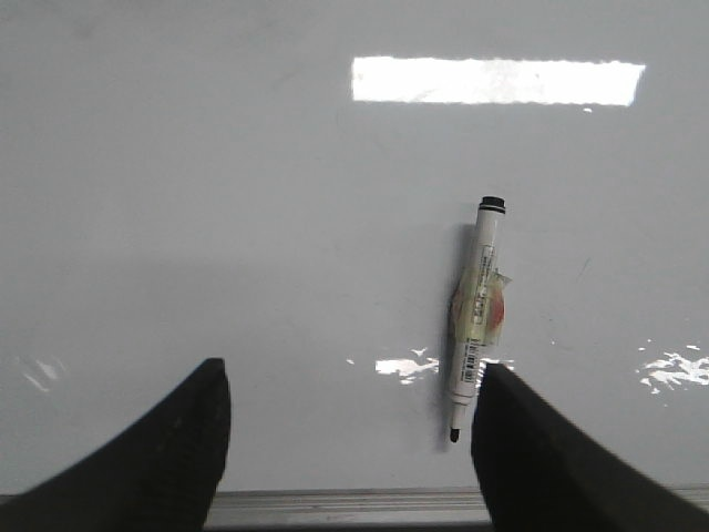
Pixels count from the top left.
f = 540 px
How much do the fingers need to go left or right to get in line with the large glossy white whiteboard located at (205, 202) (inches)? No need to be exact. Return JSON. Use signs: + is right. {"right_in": -3}
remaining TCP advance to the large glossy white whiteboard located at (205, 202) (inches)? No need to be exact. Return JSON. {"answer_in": 9}
